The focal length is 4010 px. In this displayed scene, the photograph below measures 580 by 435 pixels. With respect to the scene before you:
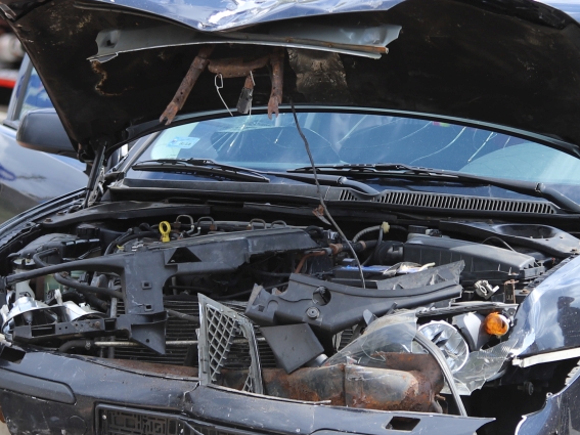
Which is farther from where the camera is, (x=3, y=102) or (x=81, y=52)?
(x=3, y=102)

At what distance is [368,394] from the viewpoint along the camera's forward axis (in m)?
9.66

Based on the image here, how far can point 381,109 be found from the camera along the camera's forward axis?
38.2 feet

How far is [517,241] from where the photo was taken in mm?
10533

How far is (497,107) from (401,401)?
6.00ft

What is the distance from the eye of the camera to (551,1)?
12.1 m

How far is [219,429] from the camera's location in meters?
9.67

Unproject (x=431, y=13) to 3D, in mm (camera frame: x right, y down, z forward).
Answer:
(362, -523, 10291)

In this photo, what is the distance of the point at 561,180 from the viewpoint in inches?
439

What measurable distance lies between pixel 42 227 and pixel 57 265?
649 mm

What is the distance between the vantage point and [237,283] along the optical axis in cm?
1075

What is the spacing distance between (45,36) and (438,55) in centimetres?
113

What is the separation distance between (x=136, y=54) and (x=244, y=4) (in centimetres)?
112

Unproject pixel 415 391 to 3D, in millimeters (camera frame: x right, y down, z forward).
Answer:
(301, 417, 9597)

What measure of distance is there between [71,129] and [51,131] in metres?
1.00

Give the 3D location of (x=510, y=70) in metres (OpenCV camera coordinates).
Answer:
(0.60, -0.40, 10.79)

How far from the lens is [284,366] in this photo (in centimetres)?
995

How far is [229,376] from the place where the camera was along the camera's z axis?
33.1 feet

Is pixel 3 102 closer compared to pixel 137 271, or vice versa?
pixel 137 271

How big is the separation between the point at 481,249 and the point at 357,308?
0.59 m

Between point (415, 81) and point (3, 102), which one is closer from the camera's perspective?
point (415, 81)
